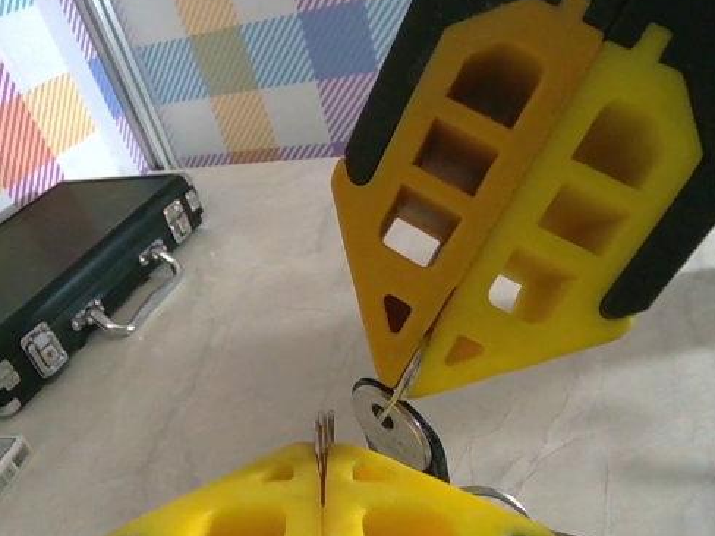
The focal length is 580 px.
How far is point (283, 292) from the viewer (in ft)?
1.62

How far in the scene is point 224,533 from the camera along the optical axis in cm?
7.2

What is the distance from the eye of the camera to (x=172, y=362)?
0.45 m

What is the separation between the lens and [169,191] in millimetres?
582

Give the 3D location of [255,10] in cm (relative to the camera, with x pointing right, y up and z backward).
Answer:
(-13.1, 33.1, -72.6)

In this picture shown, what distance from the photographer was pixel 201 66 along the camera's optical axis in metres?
0.80

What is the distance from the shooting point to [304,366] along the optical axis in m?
0.41

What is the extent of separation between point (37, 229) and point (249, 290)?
9.69 inches

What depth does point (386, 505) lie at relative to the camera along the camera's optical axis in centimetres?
7.3

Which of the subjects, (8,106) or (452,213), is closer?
(452,213)

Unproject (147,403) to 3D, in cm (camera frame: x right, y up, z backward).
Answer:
(-15.4, -9.9, -41.2)

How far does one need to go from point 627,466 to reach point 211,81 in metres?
0.72

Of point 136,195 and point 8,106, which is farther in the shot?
point 8,106

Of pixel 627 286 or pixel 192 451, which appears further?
pixel 192 451

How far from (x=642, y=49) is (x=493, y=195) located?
0.089 ft

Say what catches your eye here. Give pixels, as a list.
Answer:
- key (386, 423)

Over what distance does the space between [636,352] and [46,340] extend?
1.389 ft

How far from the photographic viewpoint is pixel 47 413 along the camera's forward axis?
0.42 metres
